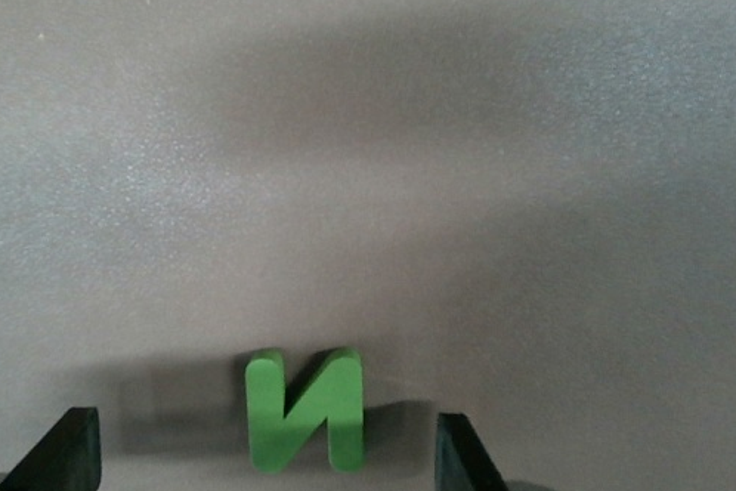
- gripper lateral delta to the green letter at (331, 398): Right by 0.7 in.
